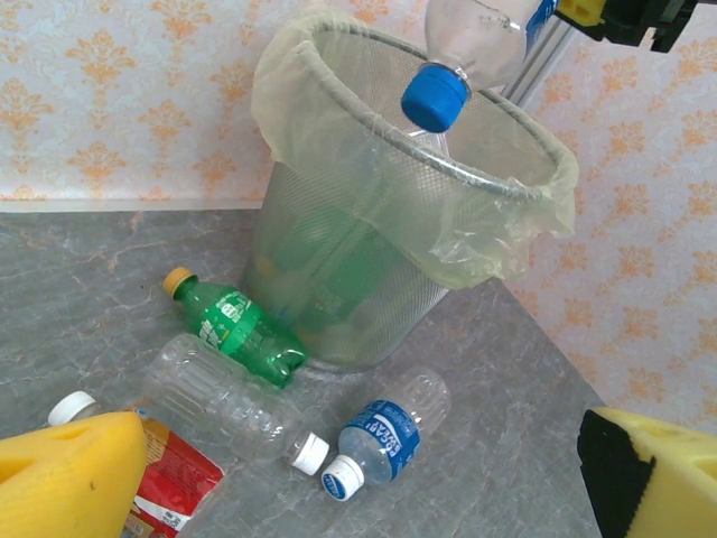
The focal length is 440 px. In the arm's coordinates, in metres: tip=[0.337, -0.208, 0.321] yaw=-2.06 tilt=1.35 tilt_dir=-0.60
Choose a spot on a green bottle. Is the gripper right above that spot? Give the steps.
Green bottle: pixel (230, 322)
Going straight down, the gripper lands: below the image
Offset right in the image ≈ -0.018 m
Offset up in the image ≈ 0.234 m
Image right, in the arm's axes = (cos(yaw), sin(yaw)) = (cos(-2.06), sin(-2.06)) = (-0.470, -0.883)
Image up, in the arm's axes = (-sin(yaw), cos(yaw)) = (0.883, -0.470)
Move = offset right · image right + offset up · image up = -0.018 · (-0.470, -0.883) + 0.234 · (0.883, -0.470) = (0.215, -0.094) m
Target = tip + move = (0.337, -0.208) + (0.215, -0.094) = (0.552, -0.302) m
Length of the move = √(0.215² + (-0.094)²) = 0.235 m
Lined up (within 0.02 m)? 0.235 ≥ 0.02, so no
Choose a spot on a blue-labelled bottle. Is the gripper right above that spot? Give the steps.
Blue-labelled bottle: pixel (382, 439)
Going straight down, the gripper lands: below the image
Offset right in the image ≈ 0.133 m
Offset up in the image ≈ 0.148 m
Image right, in the arm's axes = (cos(yaw), sin(yaw)) = (cos(-2.06), sin(-2.06)) = (-0.470, -0.883)
Image up, in the arm's axes = (-sin(yaw), cos(yaw)) = (0.883, -0.470)
Move = offset right · image right + offset up · image up = 0.133 · (-0.470, -0.883) + 0.148 · (0.883, -0.470) = (0.068, -0.187) m
Target = tip + move = (0.337, -0.208) + (0.068, -0.187) = (0.405, -0.395) m
Length of the move = √(0.068² + (-0.187)²) = 0.199 m
Lined up (within 0.02 m)? 0.199 ≥ 0.02, so no
